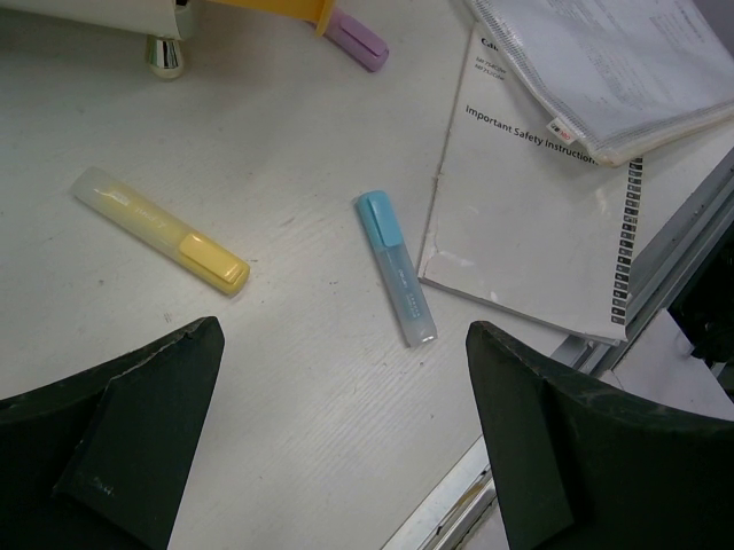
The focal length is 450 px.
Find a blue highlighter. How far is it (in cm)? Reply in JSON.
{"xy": [396, 269], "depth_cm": 32.4}
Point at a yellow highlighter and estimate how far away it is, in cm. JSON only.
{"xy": [161, 228], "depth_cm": 28.0}
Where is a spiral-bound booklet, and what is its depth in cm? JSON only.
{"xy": [526, 218], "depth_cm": 37.5}
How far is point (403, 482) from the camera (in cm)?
30.3
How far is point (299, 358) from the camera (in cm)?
30.1
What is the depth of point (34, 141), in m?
0.281
